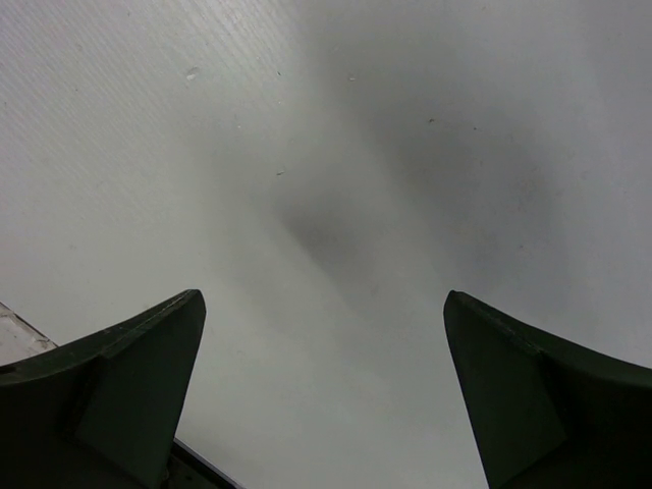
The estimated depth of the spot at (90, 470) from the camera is 7.9cm.
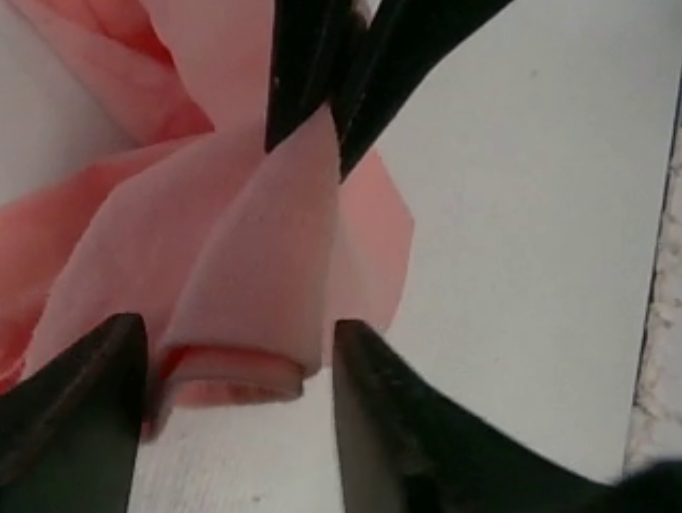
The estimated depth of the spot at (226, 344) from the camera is 11.5cm.
